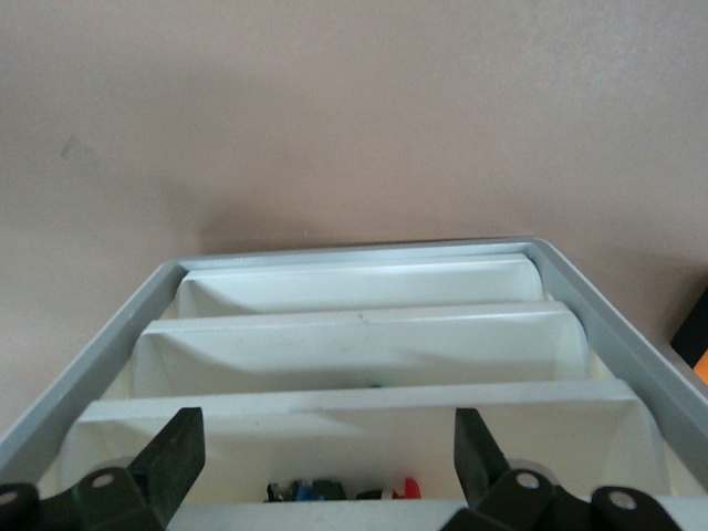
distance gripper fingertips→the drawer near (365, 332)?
Roughly 9.0 cm.
